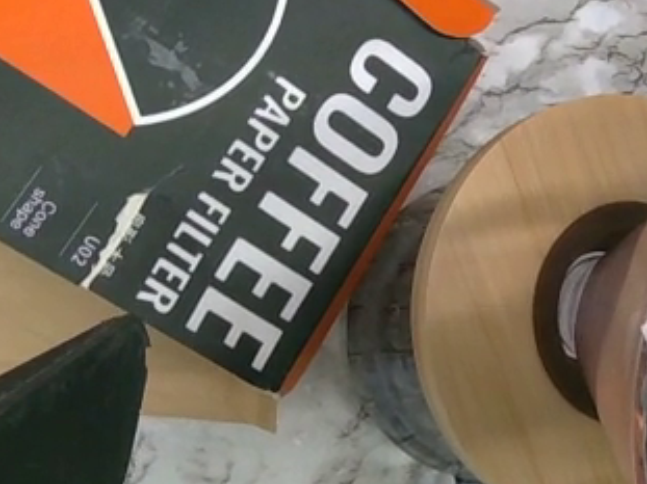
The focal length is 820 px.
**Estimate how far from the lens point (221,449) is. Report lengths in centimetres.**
The camera is 29.5 centimetres from point (221,449).

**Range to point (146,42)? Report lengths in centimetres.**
The camera is 23.9 centimetres from point (146,42).

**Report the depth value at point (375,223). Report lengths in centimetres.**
25.6 centimetres or so.

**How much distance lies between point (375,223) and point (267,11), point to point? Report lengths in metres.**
Somewhere around 0.072 metres.

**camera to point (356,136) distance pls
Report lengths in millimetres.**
Roughly 256 millimetres.

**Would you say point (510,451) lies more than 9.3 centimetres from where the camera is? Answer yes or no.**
yes

